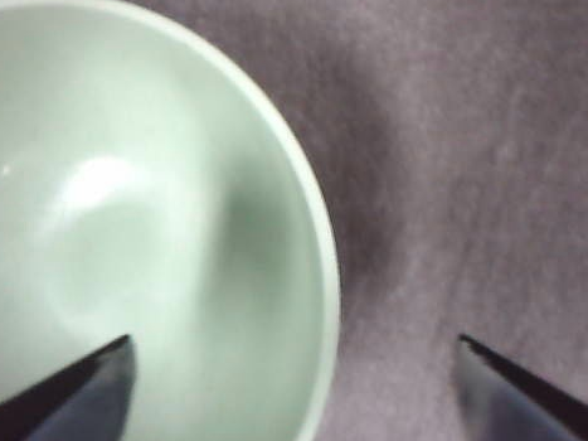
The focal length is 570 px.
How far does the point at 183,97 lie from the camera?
0.491 ft

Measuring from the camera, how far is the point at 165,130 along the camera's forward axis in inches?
6.37

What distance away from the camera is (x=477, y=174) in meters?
0.17

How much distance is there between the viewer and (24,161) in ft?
0.56

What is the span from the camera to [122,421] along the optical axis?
11.9cm

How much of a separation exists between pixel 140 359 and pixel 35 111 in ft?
0.26

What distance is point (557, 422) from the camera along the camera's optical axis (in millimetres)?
91

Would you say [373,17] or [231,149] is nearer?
[231,149]

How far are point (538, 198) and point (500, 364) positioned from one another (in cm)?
7.3

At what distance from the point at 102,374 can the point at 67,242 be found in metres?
0.08

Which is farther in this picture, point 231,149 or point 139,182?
point 139,182

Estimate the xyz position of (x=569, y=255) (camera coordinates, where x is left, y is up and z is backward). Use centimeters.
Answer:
(-8.1, -1.0, -16.7)

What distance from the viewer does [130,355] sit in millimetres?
123

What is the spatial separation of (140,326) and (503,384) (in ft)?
0.36

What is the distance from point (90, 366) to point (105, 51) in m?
0.08

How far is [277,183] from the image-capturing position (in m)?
0.14

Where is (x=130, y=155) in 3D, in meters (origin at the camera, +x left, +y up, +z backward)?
(0.049, 0.019, -0.171)

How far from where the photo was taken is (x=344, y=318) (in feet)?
0.57

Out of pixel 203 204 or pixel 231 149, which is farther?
pixel 203 204

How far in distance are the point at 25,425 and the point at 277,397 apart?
0.204 ft

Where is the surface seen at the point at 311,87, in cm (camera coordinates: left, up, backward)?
(-0.6, 4.2, -18.0)
